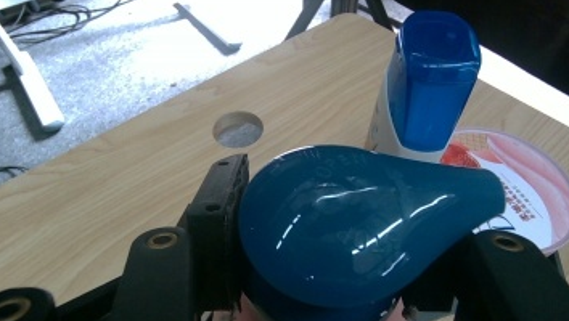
Prompt: Estimate the distance between the camera and pixel [50, 241].
Response: 27.3 cm.

Prompt: How far is pixel [2, 7] from me, looking through this camera?
Response: 126.9 cm.

Prompt: Determine whether pixel [15, 121] is positioned at a distance of less than 68 cm from the camera.
Response: No.

Prompt: What's the distance to pixel [262, 312] from the camera position?
Response: 8.0 cm.

